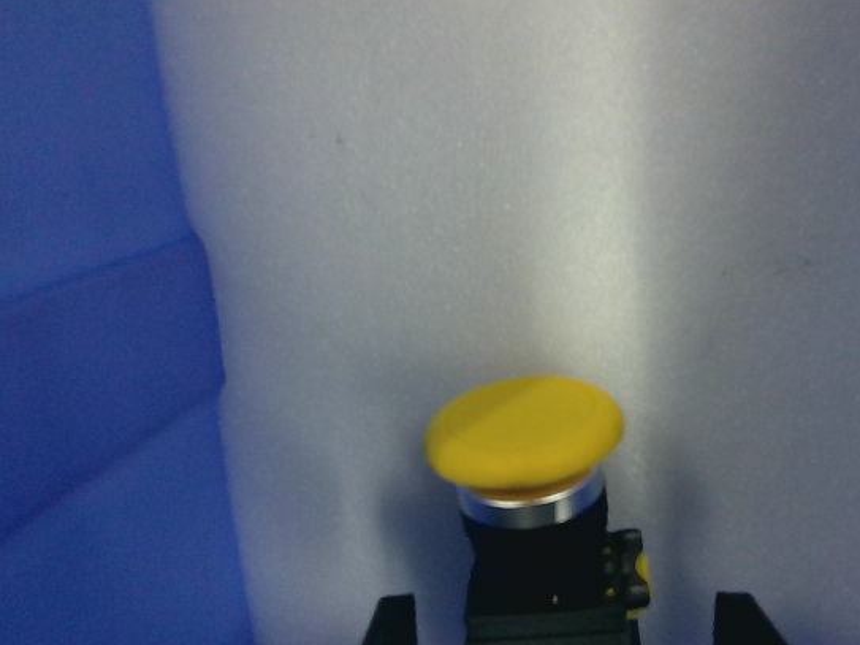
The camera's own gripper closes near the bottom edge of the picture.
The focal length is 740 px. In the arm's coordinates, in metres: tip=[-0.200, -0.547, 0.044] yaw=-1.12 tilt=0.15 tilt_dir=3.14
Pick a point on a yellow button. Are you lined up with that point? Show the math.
Yellow button: pixel (526, 430)
Where the gripper would land: (564, 631)
Gap right in the image: about -0.007 m
Gap up in the image: about 0.045 m
Image right, in the arm's axes = (cos(yaw), sin(yaw)) = (cos(-1.12), sin(-1.12)) = (0.436, -0.900)
Image up, in the arm's axes = (-sin(yaw), cos(yaw)) = (0.900, 0.436)
Move = gap right * image right + gap up * image up = -0.007 * (0.436, -0.900) + 0.045 * (0.900, 0.436) = (0.037, 0.026) m
Goal = tip + move = (-0.200, -0.547) + (0.037, 0.026) = (-0.163, -0.521) m
Distance to move = sqrt(0.037^2 + 0.026^2) = 0.045 m
Lined up (within 0.02 m)? 0.045 >= 0.02, so no
